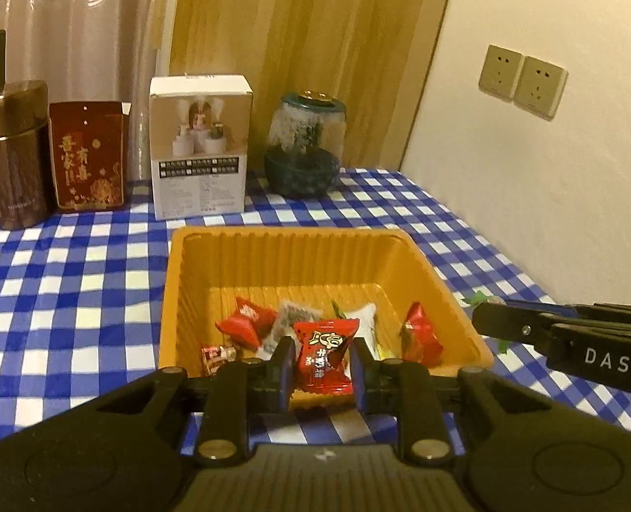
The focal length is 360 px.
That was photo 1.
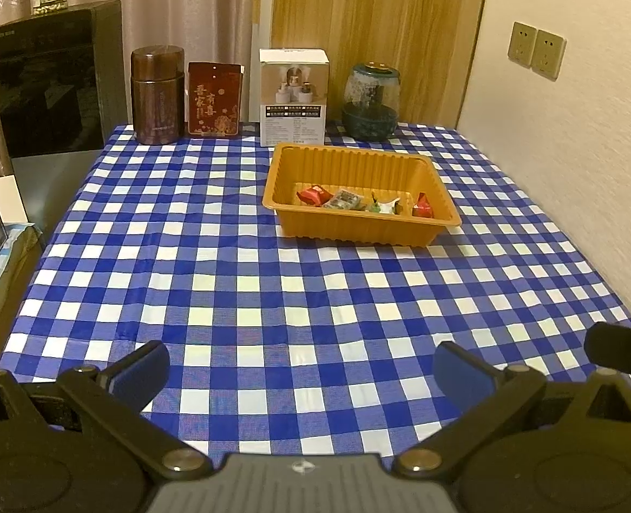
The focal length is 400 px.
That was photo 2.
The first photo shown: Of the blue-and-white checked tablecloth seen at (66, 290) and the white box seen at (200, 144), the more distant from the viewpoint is the white box.
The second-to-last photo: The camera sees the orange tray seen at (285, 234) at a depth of 39.4 centimeters.
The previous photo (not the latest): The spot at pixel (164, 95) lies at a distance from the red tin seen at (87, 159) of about 14.1 centimeters.
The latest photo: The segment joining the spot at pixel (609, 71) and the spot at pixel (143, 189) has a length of 82.9 centimeters.
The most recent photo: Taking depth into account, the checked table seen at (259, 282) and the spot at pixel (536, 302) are 38.6 centimeters apart.
